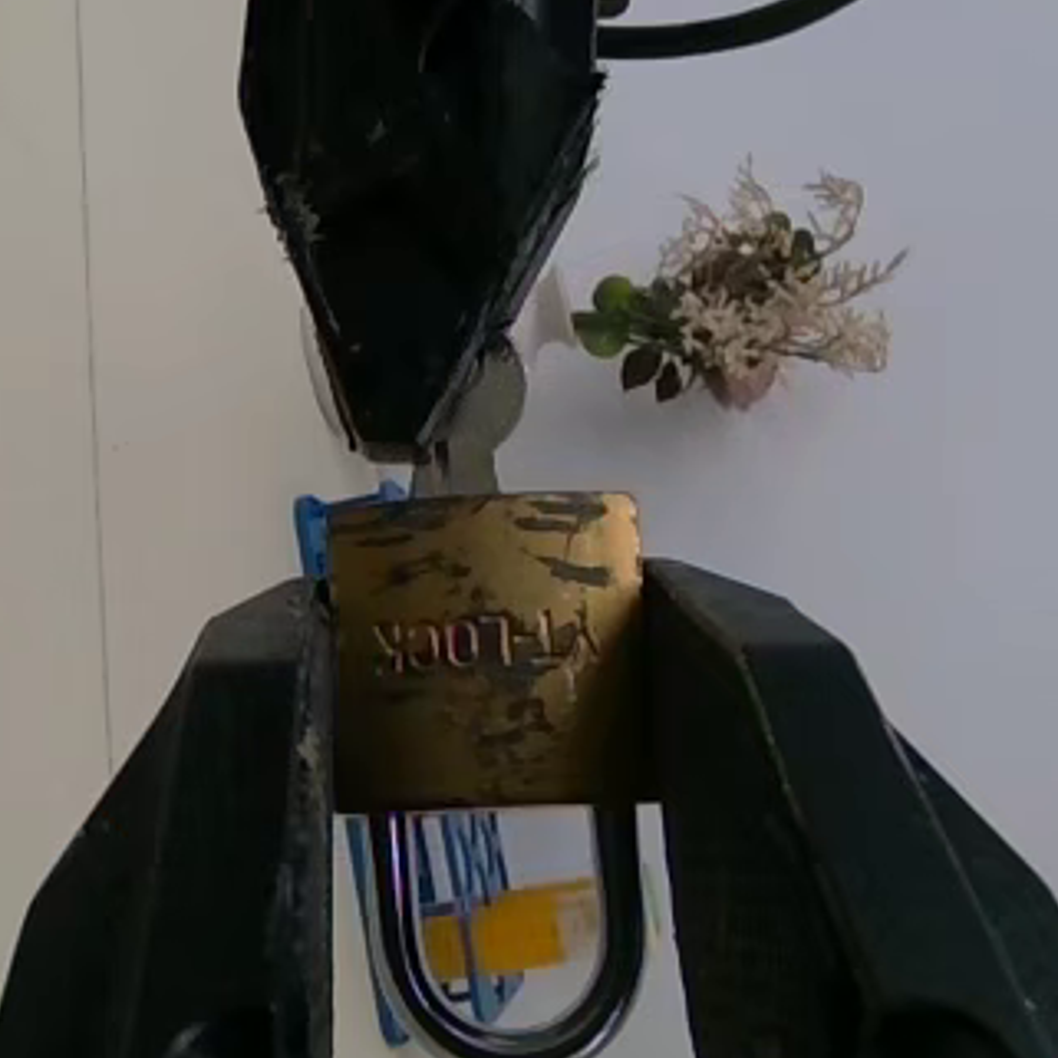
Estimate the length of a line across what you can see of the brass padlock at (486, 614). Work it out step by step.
Physical span ≈ 2.3 cm
Edges: (483, 499), (493, 805)
Span in the image = √((493 − 483)² + (805 − 499)²) = 306 px
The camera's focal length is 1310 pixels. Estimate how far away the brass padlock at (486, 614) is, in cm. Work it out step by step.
Distance = focal length × physical span ÷ span in the image = 1310 × 2.3 ÷ 306 = 9.8 cm
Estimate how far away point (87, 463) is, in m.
0.38
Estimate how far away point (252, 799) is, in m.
0.07
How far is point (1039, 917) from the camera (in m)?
0.07
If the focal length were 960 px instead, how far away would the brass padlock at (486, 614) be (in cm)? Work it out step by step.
Distance = focal length × physical span ÷ span in the image = 960 × 2.3 ÷ 306 = 7.2 cm
